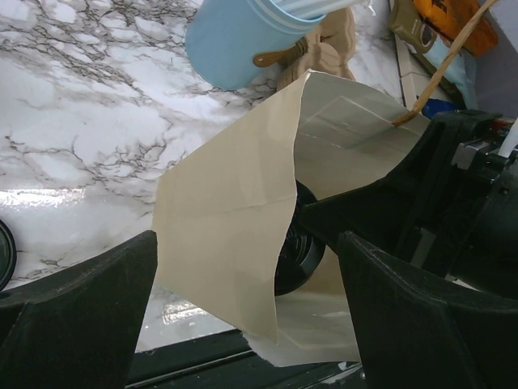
Question: Could you work out how far sideways the hand has to go to line up with the tan paper bag @ (235, 211), in metres? Return JSON. Count left as positive.
Answer: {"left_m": 0.007}

Question: Estimate how much forward motion is left before the fingertips come level with the tan paper bag @ (235, 211). Give it in metres. Return JSON.
Answer: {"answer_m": 0.020}

